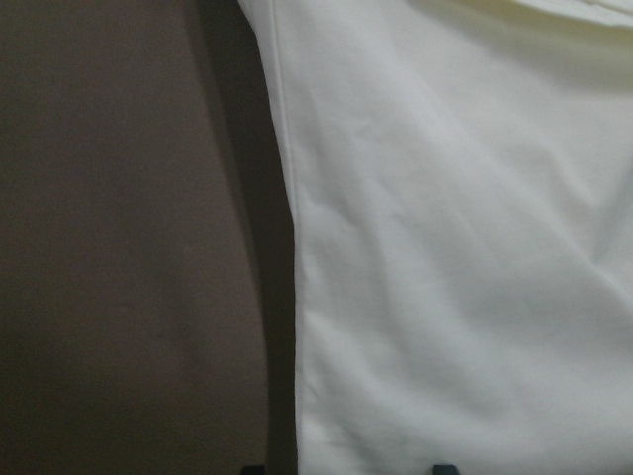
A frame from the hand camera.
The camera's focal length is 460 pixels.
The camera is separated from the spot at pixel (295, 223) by 17.3 centimetres.
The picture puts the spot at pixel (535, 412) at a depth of 18.2 centimetres.
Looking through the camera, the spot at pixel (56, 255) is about 15.3 centimetres away.
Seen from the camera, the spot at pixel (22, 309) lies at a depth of 14.7 centimetres.
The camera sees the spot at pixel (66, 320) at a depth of 15.0 centimetres.
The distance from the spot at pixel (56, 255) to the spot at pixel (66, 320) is 2.2 centimetres.
